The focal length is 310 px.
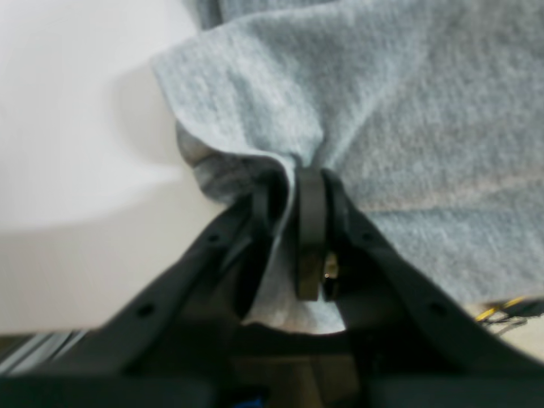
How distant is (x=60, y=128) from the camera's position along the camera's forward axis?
13.9 centimetres

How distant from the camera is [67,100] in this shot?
0.443 ft

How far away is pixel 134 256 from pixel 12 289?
0.078 m

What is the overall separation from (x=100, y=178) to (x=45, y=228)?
0.138 feet

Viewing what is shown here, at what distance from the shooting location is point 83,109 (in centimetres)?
13.4

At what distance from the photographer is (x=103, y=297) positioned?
15.9 cm

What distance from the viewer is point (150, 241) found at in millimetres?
145

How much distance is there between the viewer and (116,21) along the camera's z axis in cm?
12.6

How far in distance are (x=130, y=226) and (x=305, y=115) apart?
0.093 m

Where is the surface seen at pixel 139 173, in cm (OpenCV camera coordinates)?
(-5.7, -1.3, 13.7)

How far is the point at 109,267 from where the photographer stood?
0.154m

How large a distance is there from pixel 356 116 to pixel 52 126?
0.419 feet

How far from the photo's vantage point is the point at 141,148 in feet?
0.440

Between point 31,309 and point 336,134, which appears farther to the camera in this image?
point 31,309

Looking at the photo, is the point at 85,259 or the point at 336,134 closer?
the point at 336,134

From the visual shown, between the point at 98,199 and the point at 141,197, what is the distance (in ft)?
0.068

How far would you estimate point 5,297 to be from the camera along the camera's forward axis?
0.565 ft

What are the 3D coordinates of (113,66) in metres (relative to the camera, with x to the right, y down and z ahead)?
(-0.063, -0.055, 0.128)

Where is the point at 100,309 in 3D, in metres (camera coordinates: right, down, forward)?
(-0.087, 0.054, 0.162)

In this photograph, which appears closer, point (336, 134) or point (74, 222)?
point (336, 134)
